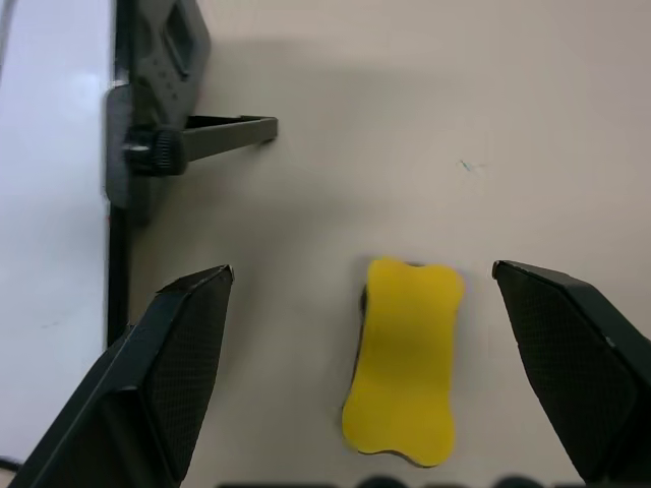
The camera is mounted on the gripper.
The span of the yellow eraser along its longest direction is 7.1 centimeters.
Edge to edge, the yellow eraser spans 3.5 centimeters.
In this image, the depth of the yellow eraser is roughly 15.3 centimeters.
